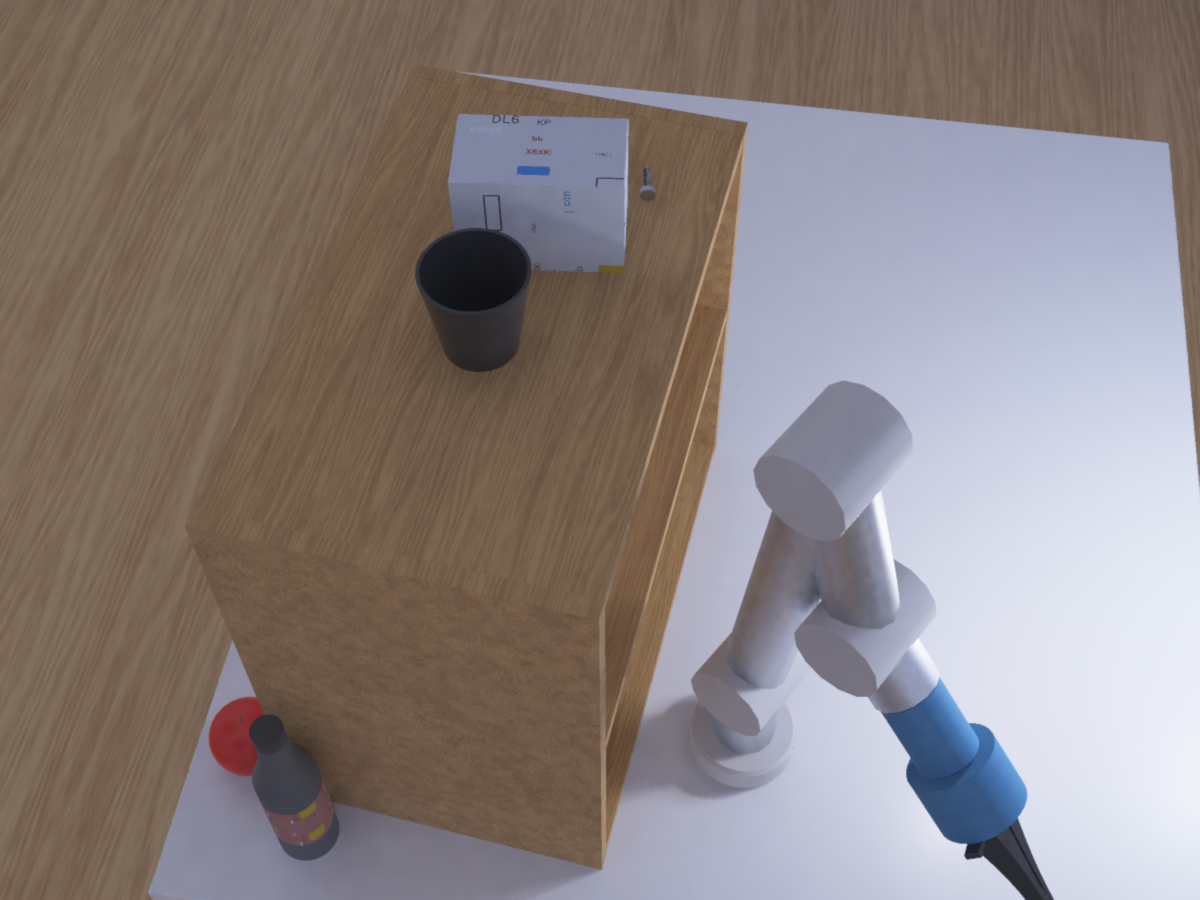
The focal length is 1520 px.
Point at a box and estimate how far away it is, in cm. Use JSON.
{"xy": [545, 186], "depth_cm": 119.2}
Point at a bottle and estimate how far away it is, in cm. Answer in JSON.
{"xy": [292, 792], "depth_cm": 136.9}
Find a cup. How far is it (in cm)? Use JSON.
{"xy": [475, 285], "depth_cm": 122.0}
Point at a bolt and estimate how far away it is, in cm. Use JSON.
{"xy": [647, 188], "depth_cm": 130.7}
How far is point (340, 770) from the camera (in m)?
1.45
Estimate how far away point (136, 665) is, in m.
2.54
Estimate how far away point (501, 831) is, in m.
1.47
